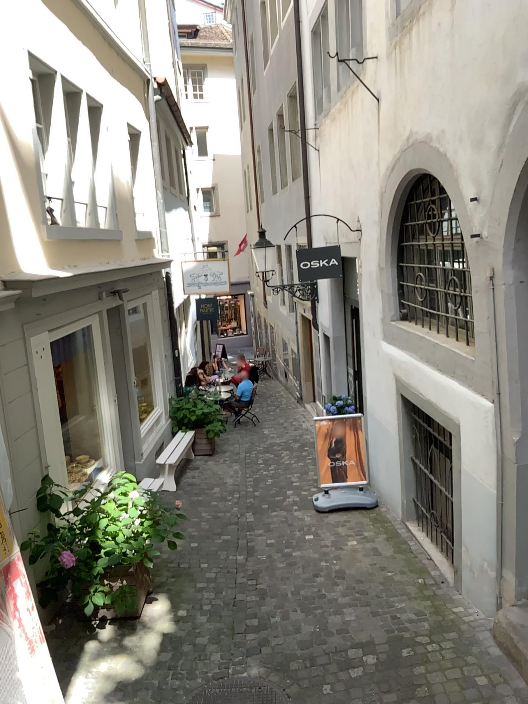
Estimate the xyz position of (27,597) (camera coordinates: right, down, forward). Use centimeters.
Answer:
(-109, 113, 270)

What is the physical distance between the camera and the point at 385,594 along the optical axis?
16.3 feet

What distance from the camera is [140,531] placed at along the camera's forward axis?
194 inches

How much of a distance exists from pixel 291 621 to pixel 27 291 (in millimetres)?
3427

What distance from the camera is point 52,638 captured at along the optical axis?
4629mm

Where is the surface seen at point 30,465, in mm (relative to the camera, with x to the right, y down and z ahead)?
(-1923, 940, 4824)

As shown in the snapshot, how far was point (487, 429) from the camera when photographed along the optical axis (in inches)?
168

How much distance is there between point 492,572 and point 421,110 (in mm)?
3594

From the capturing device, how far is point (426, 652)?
13.7ft

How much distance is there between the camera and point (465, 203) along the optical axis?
13.2 feet

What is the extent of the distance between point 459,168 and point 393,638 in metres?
3.44

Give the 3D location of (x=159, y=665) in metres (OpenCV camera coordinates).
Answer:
(-0.78, 2.32, 4.33)

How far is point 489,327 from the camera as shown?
161 inches

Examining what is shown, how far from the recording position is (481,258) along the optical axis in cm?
398

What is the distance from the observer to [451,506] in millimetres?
4887

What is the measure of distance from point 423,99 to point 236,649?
449 cm
